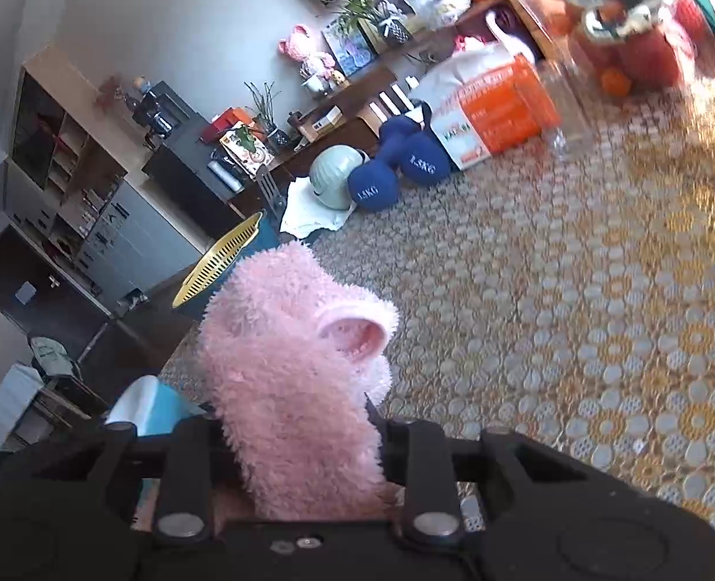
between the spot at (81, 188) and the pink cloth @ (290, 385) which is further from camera The spot at (81, 188) is further.
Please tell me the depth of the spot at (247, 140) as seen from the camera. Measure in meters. The spot at (247, 140) sits about 2.37 meters away.
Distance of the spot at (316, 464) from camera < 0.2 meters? yes
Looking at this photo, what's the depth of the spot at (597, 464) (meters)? 0.17 meters.
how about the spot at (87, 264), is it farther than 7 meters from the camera no
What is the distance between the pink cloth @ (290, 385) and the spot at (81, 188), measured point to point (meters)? ~4.16 meters
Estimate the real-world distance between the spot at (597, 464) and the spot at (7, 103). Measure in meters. That's roughly 4.30 meters.
